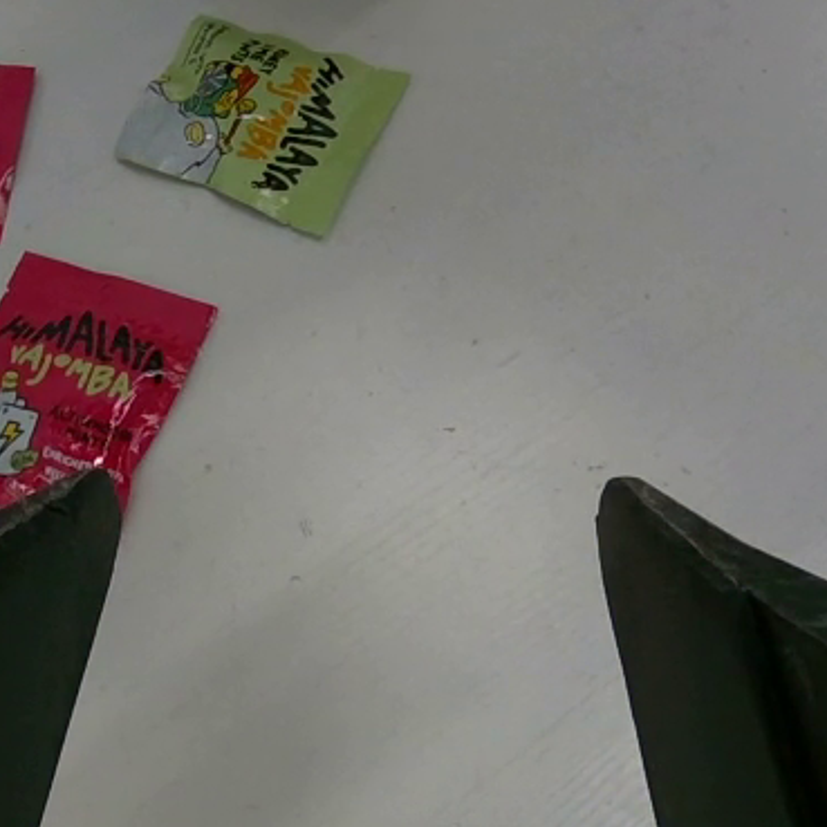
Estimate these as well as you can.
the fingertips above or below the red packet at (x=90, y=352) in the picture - Below
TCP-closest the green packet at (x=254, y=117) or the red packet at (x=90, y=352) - The red packet
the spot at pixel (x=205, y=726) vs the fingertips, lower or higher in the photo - Lower
